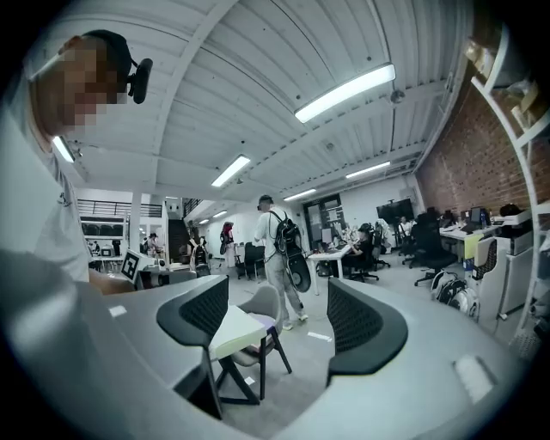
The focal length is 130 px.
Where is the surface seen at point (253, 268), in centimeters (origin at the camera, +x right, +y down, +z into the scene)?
(-63.6, 159.2, 362.1)

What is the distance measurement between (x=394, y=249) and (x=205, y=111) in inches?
247.01

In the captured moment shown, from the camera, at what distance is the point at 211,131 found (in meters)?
1.727

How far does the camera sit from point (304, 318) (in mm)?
1472

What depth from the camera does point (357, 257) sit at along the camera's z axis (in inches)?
89.49

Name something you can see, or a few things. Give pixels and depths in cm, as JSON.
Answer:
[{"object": "backpack", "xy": [278, 245], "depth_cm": 145.5}]

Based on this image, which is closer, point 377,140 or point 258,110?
point 258,110

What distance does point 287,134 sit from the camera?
6.778ft

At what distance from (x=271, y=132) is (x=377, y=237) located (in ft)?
9.198

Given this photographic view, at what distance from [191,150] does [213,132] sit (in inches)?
25.92

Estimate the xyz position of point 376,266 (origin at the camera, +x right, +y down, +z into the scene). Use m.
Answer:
(2.493, 1.285, 2.574)

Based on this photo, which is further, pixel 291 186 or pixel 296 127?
pixel 291 186

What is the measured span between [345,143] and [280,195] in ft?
10.064

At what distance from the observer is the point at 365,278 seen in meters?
2.326

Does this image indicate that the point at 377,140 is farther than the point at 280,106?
Yes

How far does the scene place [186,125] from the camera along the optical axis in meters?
1.470

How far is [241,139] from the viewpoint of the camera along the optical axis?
6.706ft

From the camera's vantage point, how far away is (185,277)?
8.36 inches
